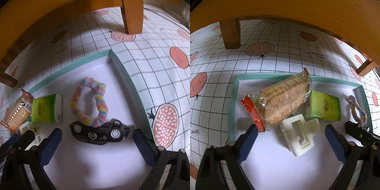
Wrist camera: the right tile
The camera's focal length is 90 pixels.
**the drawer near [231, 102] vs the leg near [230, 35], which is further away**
leg

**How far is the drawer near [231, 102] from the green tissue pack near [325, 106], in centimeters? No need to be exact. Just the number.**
15

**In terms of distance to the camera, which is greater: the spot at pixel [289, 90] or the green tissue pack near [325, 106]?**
green tissue pack near [325, 106]

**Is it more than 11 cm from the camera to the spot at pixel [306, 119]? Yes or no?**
yes

